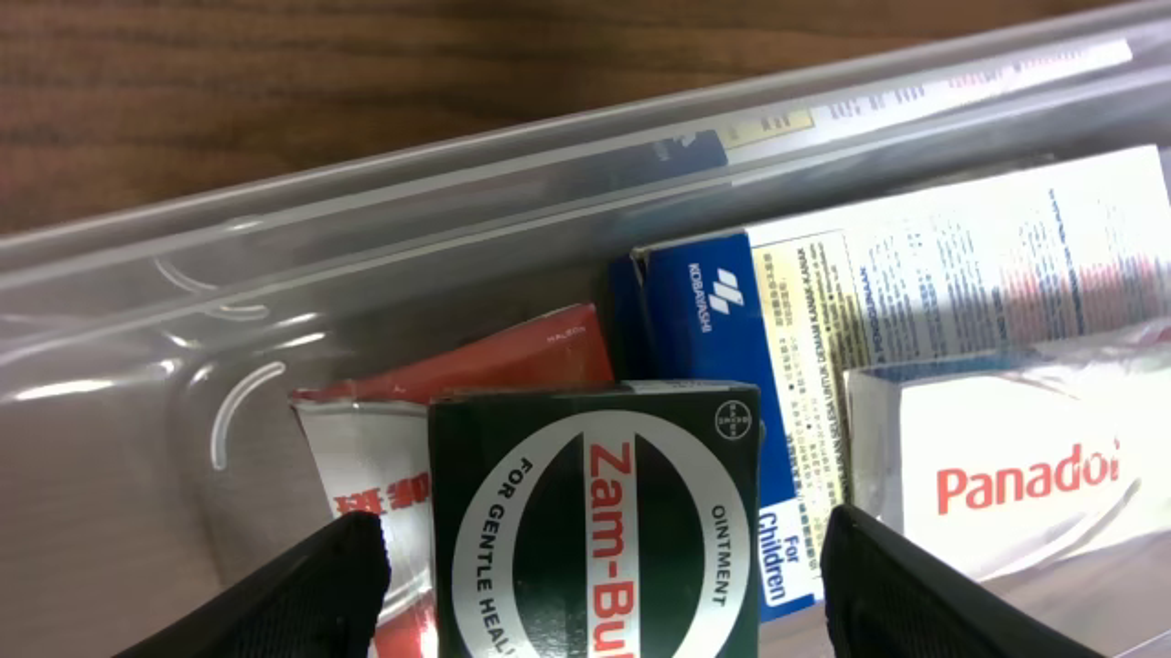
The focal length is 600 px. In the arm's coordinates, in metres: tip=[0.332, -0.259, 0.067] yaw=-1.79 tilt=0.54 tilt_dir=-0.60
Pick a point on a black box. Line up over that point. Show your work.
Black box: pixel (595, 481)
Going straight down, the gripper lands at: (567, 514)
Offset right in the image ~ 0.005 m
Offset up in the image ~ 0.006 m
Image right, in the arm's axes = (cos(yaw), sin(yaw)) = (cos(-1.79), sin(-1.79)) = (-0.217, -0.976)
Image up, in the arm's axes = (-sin(yaw), cos(yaw)) = (0.976, -0.217)
Move = offset right * image right + offset up * image up = 0.005 * (-0.217, -0.976) + 0.006 * (0.976, -0.217) = (0.005, -0.006) m
New position = tip + move = (0.332, -0.259) + (0.005, -0.006) = (0.337, -0.265) m
Distance to move = sqrt(0.005**2 + (-0.006)**2) = 0.008 m
Lined up before moving (within 0.02 m)? 0.008 < 0.02, so yes
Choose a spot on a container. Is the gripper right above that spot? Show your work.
Container: pixel (205, 302)
Going straight down, the gripper lands at: (567, 514)
Offset right in the image ~ -0.085 m
Offset up in the image ~ 0.041 m
Image right, in the arm's axes = (cos(yaw), sin(yaw)) = (cos(-1.79), sin(-1.79)) = (-0.217, -0.976)
Image up, in the arm's axes = (-sin(yaw), cos(yaw)) = (0.976, -0.217)
Move = offset right * image right + offset up * image up = -0.085 * (-0.217, -0.976) + 0.041 * (0.976, -0.217) = (0.058, 0.074) m
New position = tip + move = (0.332, -0.259) + (0.058, 0.074) = (0.390, -0.185) m
Distance to move = sqrt(0.058**2 + 0.074**2) = 0.094 m
Lined up (within 0.02 m)? 0.094 >= 0.02, so no
